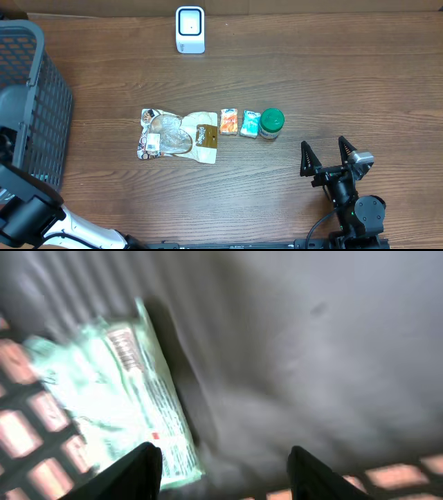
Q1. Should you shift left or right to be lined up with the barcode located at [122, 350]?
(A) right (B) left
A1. B

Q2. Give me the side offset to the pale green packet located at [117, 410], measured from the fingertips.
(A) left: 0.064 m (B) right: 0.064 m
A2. A

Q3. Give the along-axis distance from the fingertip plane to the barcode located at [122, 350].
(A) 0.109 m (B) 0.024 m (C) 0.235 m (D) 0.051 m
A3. D

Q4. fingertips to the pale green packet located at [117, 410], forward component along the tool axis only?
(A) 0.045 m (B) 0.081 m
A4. A

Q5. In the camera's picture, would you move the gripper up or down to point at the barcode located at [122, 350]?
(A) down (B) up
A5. B

